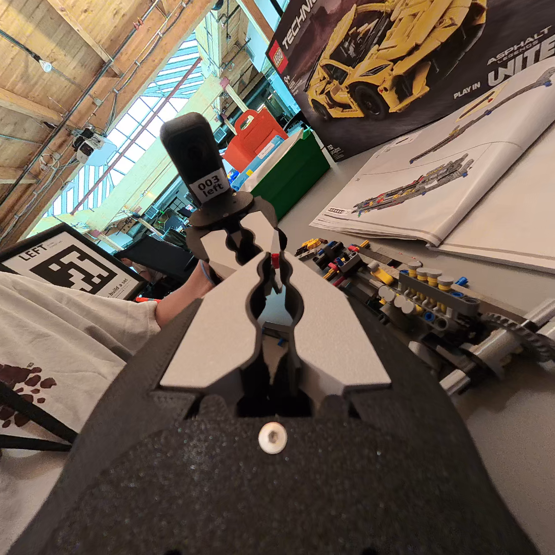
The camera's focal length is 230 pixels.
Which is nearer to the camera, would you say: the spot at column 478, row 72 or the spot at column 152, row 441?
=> spot at column 152, row 441
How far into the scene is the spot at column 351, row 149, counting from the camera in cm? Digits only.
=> 49.9
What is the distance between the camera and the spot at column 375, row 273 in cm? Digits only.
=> 21.3
